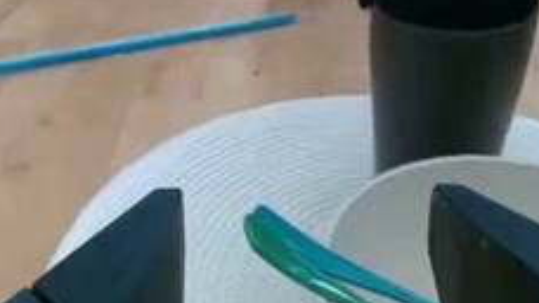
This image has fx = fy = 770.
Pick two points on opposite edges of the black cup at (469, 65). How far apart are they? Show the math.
True span ≈ 6.8 cm
Endpoints: (372, 65), (525, 65)
Span in the image = 525 - 372 = 153 px
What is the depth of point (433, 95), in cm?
34.3
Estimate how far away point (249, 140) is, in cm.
47.5
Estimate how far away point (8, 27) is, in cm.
61.0
